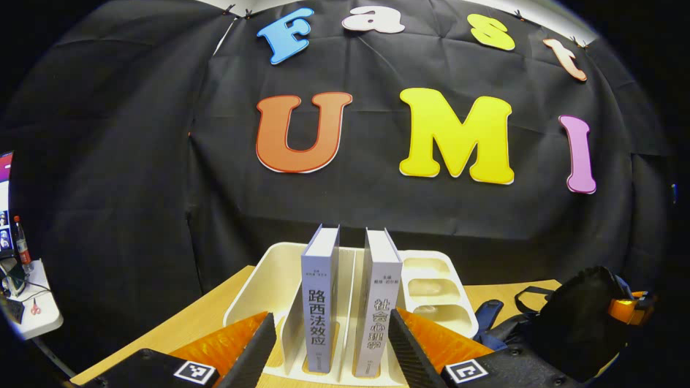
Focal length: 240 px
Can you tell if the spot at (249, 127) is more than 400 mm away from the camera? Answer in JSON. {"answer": true}
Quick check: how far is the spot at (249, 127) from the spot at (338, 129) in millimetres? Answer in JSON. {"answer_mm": 279}
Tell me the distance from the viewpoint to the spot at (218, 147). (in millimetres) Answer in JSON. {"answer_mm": 658}
